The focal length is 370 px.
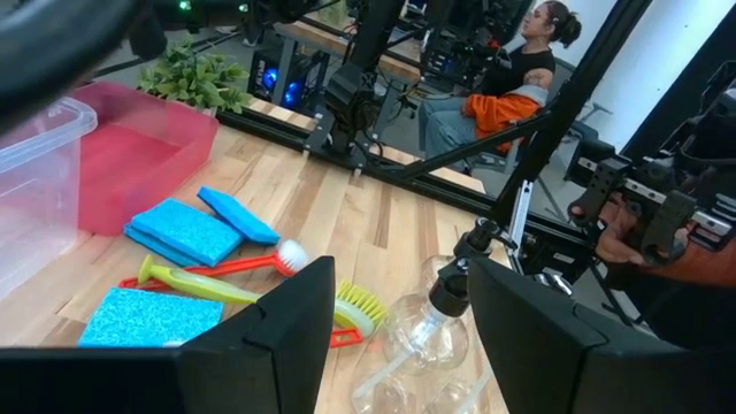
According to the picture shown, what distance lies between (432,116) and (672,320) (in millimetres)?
1847

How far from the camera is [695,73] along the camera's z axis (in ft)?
7.755

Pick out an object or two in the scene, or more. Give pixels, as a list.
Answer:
- person [520,70]

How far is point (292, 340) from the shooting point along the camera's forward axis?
67mm

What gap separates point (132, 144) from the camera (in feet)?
1.915

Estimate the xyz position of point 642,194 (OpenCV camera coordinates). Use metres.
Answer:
(0.250, -0.015, 0.339)

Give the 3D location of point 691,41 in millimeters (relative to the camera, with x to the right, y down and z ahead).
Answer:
(2802, -1475, 3219)

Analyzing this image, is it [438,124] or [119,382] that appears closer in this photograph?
[119,382]

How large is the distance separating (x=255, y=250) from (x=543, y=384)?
0.455 m

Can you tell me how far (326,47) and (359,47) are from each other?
142.3cm

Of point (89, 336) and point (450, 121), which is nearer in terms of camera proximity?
point (89, 336)

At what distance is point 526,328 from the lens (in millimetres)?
75

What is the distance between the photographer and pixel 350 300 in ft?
1.350

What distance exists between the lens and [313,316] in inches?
3.15

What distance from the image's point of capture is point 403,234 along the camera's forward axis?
2.089 ft

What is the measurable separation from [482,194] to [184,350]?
84.1cm

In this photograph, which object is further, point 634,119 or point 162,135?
point 634,119

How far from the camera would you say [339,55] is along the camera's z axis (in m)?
1.917
